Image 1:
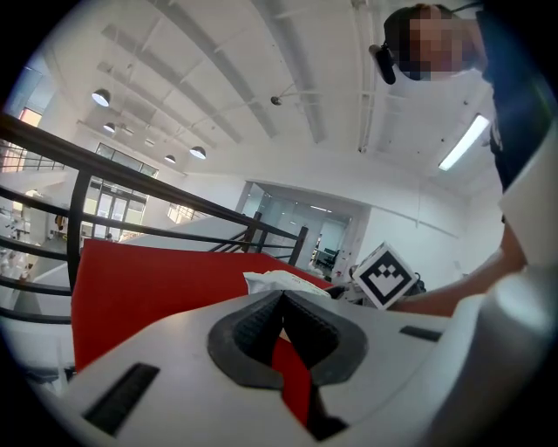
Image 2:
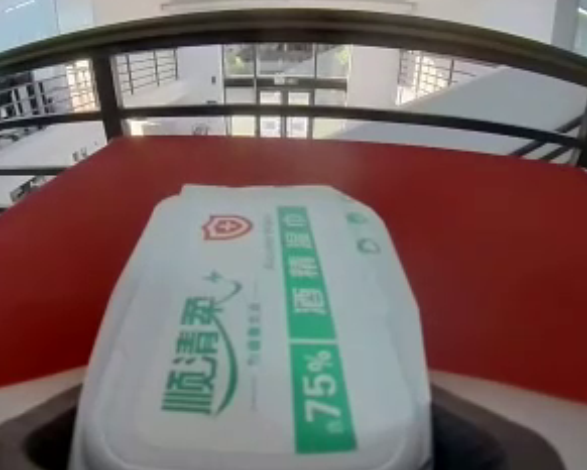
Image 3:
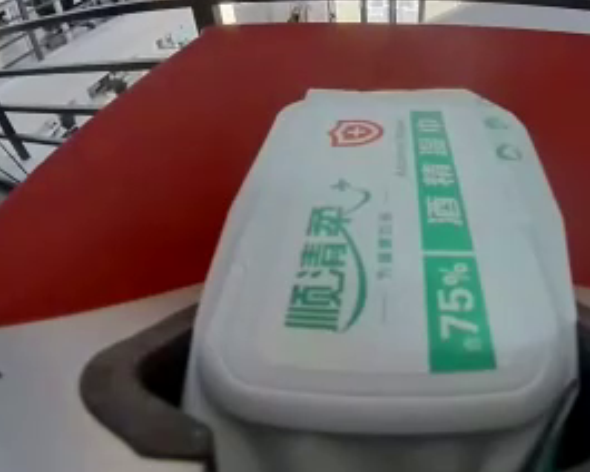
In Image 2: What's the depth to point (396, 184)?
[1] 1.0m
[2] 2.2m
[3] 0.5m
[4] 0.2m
[3] 0.5m
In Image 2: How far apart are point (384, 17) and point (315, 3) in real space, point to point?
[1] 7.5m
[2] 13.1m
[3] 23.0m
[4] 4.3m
[1] 7.5m
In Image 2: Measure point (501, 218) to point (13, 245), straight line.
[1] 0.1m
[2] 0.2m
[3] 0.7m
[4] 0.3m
[3] 0.7m
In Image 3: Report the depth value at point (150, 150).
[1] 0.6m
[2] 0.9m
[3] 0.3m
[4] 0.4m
[4] 0.4m
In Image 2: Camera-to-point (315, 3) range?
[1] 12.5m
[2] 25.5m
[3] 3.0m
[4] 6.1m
[4] 6.1m
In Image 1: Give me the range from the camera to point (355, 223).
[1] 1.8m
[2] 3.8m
[2] 3.8m
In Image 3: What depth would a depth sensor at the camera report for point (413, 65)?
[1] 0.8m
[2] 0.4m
[2] 0.4m
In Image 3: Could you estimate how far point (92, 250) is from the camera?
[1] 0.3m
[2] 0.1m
[1] 0.3m
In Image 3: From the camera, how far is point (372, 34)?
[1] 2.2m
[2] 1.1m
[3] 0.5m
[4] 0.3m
[3] 0.5m
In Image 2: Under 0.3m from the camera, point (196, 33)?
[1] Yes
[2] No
[2] No
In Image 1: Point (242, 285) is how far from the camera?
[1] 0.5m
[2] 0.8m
[1] 0.5m
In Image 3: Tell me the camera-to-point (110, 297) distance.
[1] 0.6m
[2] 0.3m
[2] 0.3m
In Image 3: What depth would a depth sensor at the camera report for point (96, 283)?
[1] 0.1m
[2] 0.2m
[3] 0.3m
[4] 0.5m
[3] 0.3m
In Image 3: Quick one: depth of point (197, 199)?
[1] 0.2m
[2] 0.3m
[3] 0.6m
[2] 0.3m
